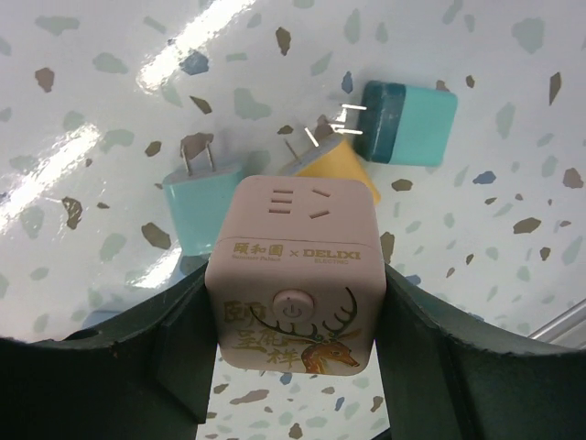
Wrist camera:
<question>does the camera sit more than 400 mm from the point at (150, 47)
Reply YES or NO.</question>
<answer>NO</answer>
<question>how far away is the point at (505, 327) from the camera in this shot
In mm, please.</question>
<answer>Around 298 mm</answer>
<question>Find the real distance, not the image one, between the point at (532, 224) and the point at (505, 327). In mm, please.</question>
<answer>Around 95 mm</answer>
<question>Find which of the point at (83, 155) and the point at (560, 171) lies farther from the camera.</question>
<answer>The point at (560, 171)</answer>
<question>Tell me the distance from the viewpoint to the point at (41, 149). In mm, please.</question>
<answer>Around 188 mm</answer>
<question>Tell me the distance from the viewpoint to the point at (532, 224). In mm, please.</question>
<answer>Around 259 mm</answer>
